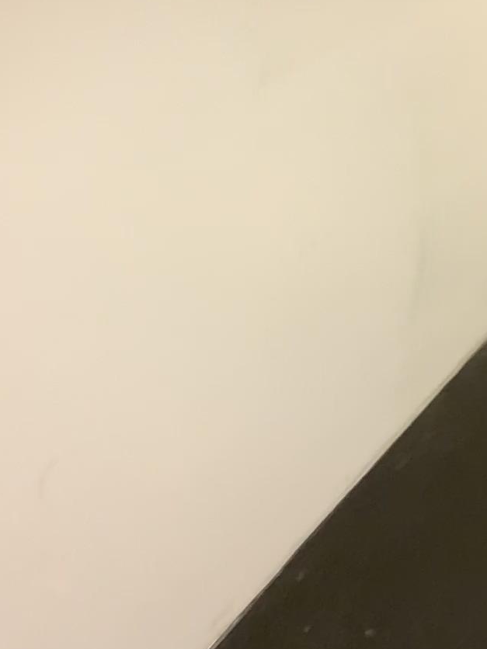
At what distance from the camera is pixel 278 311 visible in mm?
2226

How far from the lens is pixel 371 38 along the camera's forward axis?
2307mm

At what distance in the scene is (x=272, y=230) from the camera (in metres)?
2.14

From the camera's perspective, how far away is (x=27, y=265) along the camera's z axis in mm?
1618

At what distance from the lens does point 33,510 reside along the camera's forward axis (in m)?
1.74

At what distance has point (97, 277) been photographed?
1.75 metres

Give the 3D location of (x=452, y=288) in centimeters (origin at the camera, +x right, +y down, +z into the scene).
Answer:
(50, -8, 294)

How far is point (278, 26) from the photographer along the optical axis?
6.60 ft

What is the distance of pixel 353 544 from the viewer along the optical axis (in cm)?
247

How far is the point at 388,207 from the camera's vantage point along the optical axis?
253 centimetres
